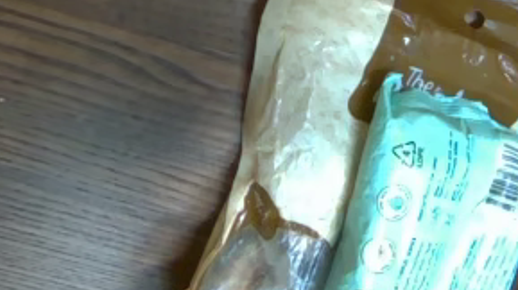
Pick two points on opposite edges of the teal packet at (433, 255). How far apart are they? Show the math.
True span ~ 6.4 cm
Edge pixels: (342, 228), (512, 279)
Span in the image = sqrt((512 - 342)**2 + (279 - 228)**2) = 177 px
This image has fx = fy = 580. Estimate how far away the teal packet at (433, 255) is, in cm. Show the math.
Distance = focal length * true span / span in the image = 580 * 6.4 / 177 = 21.0 cm
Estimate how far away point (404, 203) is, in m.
0.204
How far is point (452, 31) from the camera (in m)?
0.215
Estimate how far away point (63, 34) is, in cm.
22.9
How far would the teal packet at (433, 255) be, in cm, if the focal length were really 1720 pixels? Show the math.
Distance = focal length * true span / span in the image = 1720 * 6.4 / 177 = 62.2 cm
